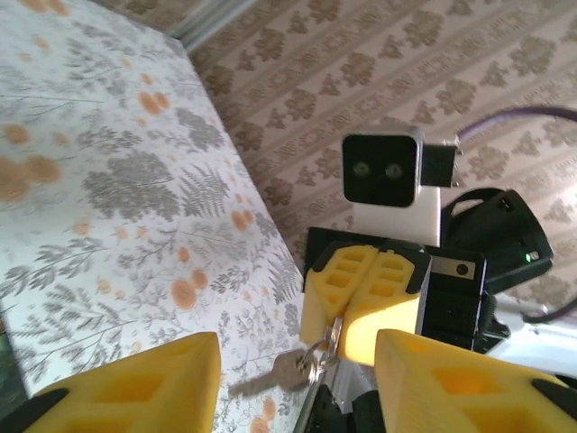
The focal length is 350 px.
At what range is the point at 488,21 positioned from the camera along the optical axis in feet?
2.035

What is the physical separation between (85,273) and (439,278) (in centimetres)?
31.3

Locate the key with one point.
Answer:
[270,379]

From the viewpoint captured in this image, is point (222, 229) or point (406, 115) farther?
point (406, 115)

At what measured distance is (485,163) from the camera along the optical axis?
2.192ft

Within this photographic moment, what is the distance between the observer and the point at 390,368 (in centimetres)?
8.1

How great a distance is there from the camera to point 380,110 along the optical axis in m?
0.703

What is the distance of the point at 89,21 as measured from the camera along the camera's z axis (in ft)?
1.654

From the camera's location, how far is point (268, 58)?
2.449 ft

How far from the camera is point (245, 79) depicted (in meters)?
0.771

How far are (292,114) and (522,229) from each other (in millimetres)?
591

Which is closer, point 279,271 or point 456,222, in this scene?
point 456,222

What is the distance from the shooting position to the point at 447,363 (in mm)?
71

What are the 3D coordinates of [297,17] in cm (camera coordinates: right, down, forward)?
(1.1, -40.7, 71.2)

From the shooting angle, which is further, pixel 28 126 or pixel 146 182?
pixel 146 182

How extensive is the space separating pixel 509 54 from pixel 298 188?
46.7 cm

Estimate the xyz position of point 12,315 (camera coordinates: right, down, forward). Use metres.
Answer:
(-0.215, 0.075, 0.267)

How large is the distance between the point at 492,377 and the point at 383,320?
70 mm
